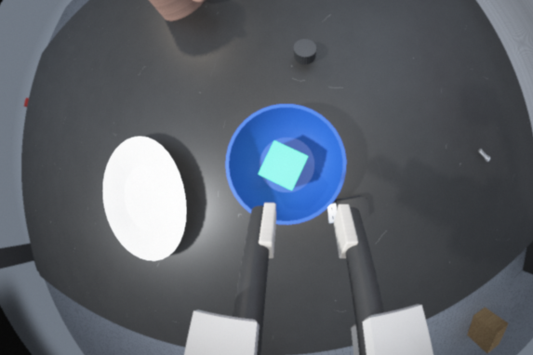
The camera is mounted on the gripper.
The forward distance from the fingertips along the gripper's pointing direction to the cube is 2.4 inches.
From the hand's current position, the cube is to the left.
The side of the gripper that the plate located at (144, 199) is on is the left.
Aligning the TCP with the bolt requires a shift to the right.
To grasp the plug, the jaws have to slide right.
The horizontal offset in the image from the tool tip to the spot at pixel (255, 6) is 2.3 inches to the left.
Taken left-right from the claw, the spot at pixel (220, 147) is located 3.2 inches to the left.
